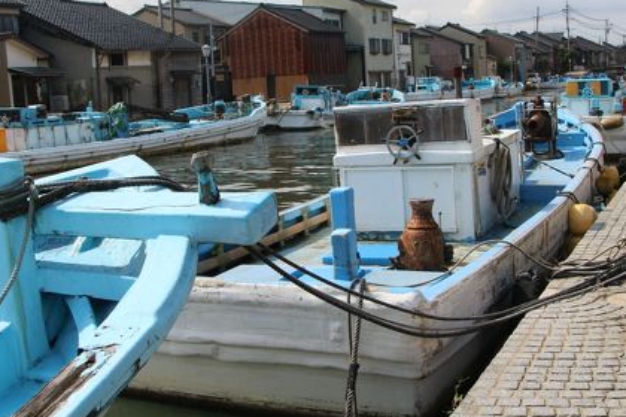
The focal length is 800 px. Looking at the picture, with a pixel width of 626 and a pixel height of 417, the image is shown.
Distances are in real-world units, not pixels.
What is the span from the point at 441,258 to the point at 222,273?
1.93 m

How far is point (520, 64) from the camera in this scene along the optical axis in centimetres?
7847

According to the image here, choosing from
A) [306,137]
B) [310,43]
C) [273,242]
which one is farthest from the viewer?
[310,43]

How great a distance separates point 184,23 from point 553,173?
4266 cm

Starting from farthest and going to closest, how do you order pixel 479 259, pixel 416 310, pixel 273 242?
pixel 273 242
pixel 479 259
pixel 416 310

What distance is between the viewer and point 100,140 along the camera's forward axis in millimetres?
28475

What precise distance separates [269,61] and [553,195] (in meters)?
42.6

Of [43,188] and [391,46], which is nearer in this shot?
[43,188]

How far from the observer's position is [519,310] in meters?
6.26

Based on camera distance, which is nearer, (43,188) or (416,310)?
(43,188)

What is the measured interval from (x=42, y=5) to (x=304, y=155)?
64.5 feet

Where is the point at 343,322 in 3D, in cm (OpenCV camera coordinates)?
(22, 81, 571)

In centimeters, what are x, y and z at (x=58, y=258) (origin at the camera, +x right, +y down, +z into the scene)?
(-131, 26, 415)

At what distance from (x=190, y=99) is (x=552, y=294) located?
40.2 meters

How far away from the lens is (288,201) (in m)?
19.0

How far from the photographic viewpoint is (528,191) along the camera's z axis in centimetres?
1055

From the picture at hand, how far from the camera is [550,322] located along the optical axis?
6128mm

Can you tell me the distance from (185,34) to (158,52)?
1024 centimetres

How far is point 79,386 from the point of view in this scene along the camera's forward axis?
2.60 meters

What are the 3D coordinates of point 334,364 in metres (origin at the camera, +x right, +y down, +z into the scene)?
(0.16, 1.13, 5.82)

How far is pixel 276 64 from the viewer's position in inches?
2028

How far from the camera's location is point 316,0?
2299 inches

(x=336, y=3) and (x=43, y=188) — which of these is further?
(x=336, y=3)
